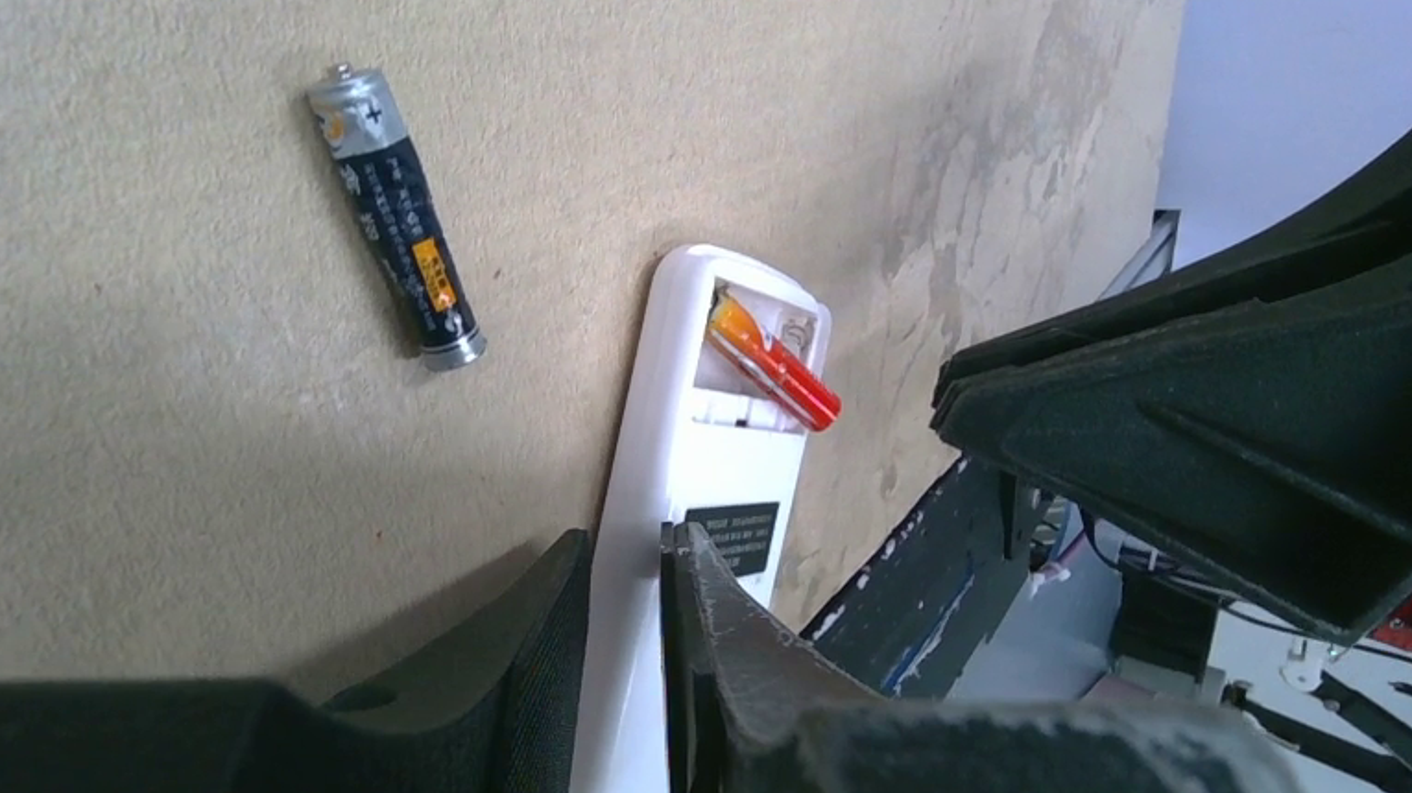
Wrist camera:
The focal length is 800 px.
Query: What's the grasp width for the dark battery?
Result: About 10 millimeters across.
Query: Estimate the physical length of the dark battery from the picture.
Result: It comes to about 42 millimeters.
